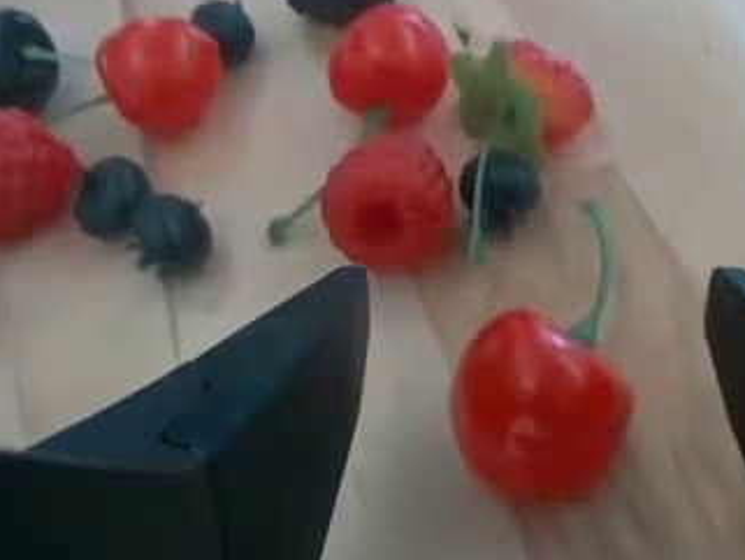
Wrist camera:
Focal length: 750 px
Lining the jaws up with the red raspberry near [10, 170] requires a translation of 10.0 cm to the left and 0.7 cm up.
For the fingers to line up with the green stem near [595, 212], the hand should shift 1.1 cm to the right.
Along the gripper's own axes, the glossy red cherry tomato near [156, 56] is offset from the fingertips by 7.8 cm to the left, 2.5 cm up and 5.7 cm forward.
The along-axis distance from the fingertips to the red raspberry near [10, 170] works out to 3.6 cm.
